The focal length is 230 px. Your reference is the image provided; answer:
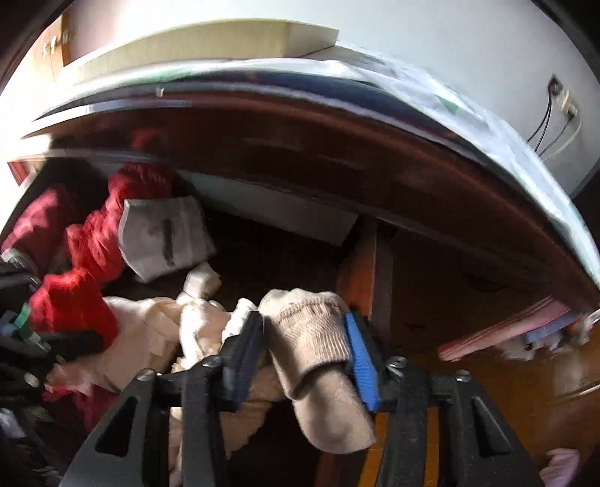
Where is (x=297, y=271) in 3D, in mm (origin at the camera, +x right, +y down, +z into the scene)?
(-5, 13, 215)

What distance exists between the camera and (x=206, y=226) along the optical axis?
20.2 cm

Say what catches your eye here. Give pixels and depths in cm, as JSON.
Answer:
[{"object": "beige sock", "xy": [314, 356], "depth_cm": 8.9}]

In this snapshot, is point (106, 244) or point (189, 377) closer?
point (189, 377)

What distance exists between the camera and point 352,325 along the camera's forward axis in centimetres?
10.2

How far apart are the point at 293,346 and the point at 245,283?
0.369 ft

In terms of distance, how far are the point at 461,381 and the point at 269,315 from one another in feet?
0.299

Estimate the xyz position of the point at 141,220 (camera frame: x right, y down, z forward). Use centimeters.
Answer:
(-12.5, -3.0, 14.6)

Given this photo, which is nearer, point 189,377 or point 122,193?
point 189,377

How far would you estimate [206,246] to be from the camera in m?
0.185

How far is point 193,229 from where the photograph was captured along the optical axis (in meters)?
0.178

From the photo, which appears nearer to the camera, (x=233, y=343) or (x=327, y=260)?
(x=233, y=343)

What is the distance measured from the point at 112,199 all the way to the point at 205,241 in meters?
0.103

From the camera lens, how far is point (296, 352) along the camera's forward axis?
95 millimetres

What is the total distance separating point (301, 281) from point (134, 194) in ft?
0.574

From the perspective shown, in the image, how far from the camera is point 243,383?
7.2 centimetres

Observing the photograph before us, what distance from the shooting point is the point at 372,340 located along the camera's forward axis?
0.089 meters

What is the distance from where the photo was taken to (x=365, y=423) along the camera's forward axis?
0.238 feet
